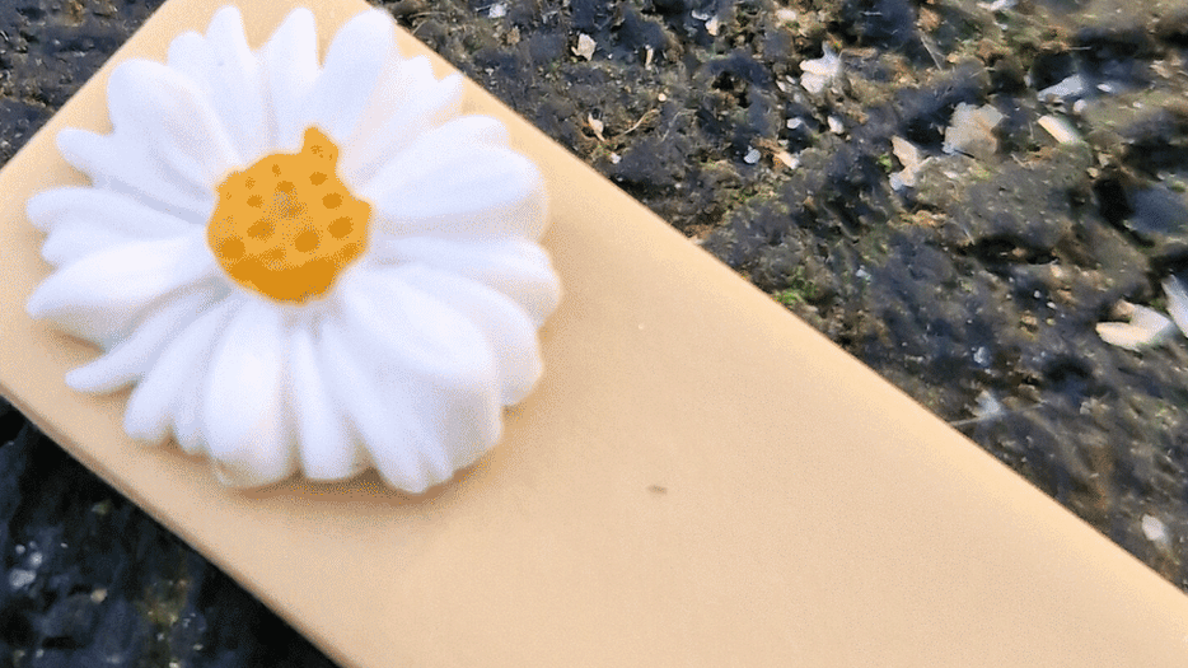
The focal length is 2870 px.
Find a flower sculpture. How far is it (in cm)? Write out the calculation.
Pixel: (299, 258)
Edge pixels: (61, 150), (537, 353)
Apparent size = √((537 - 61)² + (353 - 150)²) = 517 px
True size ≈ 1.6 cm
Distance = focal length · true size / apparent size = 2870 · 1.6 / 517 = 8.9 cm
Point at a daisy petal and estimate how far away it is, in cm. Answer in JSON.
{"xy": [410, 378], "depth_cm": 8.5}
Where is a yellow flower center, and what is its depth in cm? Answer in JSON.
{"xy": [289, 222], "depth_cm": 8.6}
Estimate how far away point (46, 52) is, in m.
0.092
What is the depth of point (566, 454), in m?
0.088
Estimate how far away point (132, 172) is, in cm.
8.7
